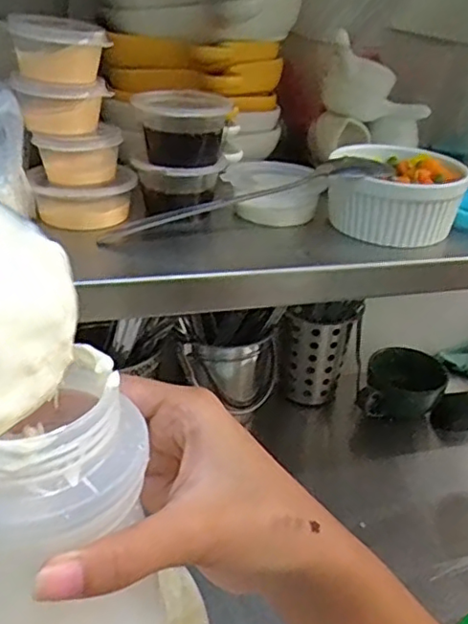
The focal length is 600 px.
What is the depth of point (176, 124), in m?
0.377
